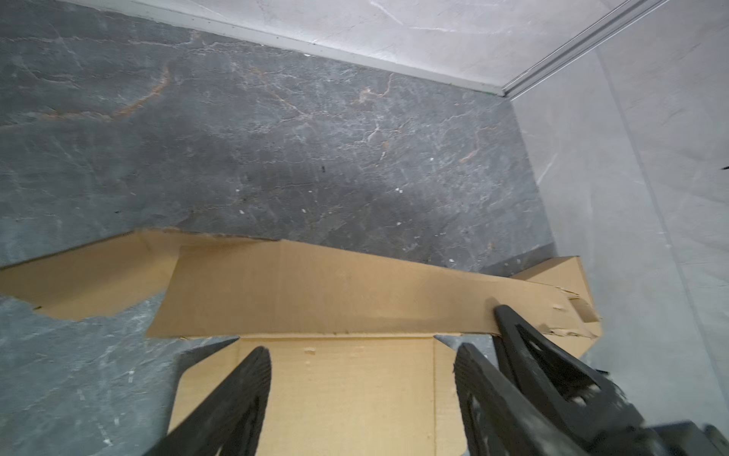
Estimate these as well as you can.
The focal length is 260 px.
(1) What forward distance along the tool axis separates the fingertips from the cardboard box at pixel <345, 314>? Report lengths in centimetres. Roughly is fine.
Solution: Around 4 cm
